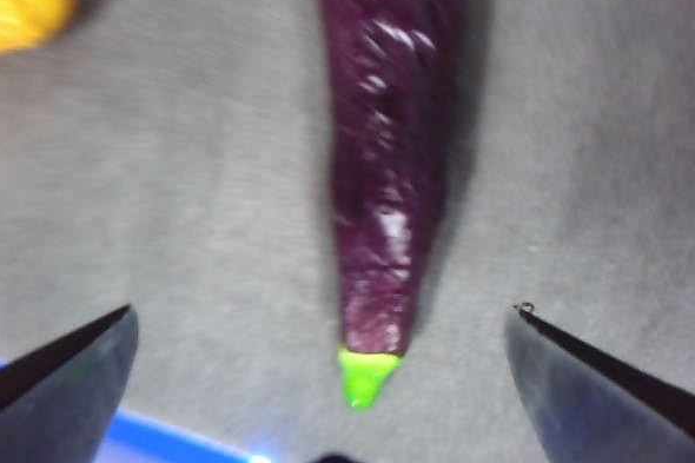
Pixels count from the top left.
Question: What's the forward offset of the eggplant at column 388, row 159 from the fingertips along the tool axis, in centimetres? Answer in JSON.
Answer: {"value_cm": 3.0}

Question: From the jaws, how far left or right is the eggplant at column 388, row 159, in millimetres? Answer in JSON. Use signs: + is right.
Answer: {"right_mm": 17}

